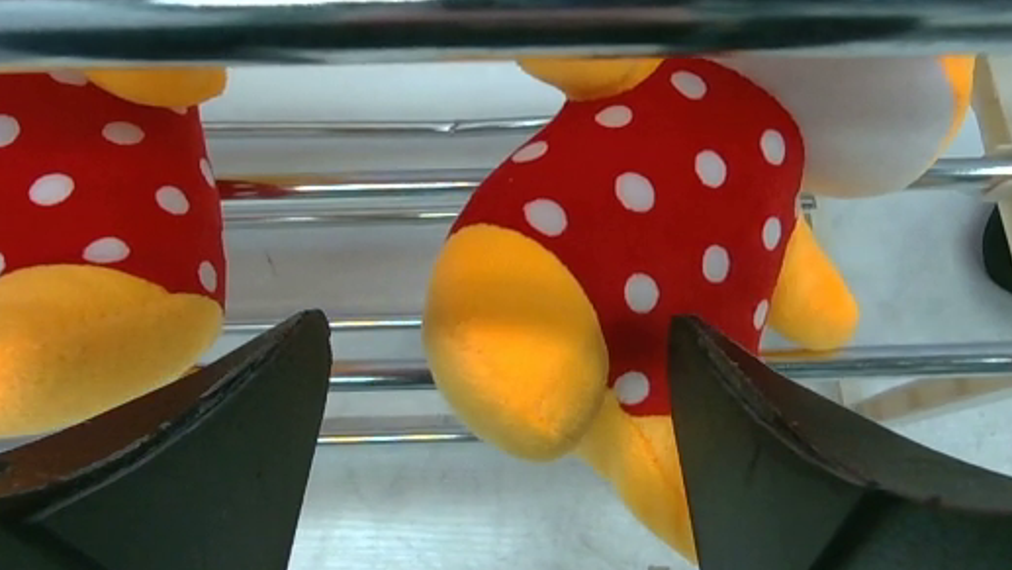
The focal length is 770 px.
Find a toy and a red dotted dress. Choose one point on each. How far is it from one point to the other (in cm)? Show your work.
Toy: at (67, 261), depth ~ 15.6 cm
Red dotted dress: at (658, 190), depth ~ 15.6 cm
Offset across the image ~ 12.1 cm
Depth offset = 15.6 - 15.6 = 0.0 cm
Total distance = sqrt(offset across the image**2 + depth offset**2) = sqrt(12.1**2 + 0.0**2) = 12.1 cm
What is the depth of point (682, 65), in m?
0.17
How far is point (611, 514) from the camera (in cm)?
37.8
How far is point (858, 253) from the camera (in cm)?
42.8
